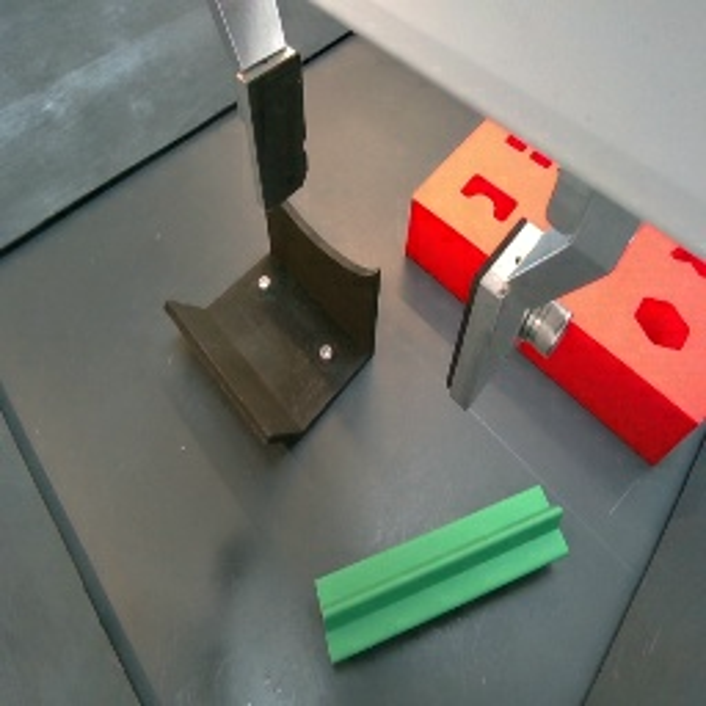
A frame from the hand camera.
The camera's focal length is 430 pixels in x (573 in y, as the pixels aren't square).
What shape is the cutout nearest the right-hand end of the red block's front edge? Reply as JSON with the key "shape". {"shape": "hexagon"}
Estimate the distance between the camera and the point at (166, 222). Roughly is fine. Say it as you would aloud. forty-one centimetres
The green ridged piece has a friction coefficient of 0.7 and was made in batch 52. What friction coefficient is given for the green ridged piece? 0.7
How far into the scene is the bright green star-section peg near (442, 575), counting from the camera? Roughly is fine. Say it as you would aloud. twenty-five centimetres
does the point at (486, 128) sit closer to the lens than the point at (114, 426) does
(yes/no) no
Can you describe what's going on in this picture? Two gripper fingers reach over a dark grey surface. Below them are a black bracket fixed down with two screws, a red block with shaped cutouts, and a long green ridged piece lying on its own.
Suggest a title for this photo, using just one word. Robotics
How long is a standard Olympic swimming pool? A standard Olympic swimming pool is 50 metres long.
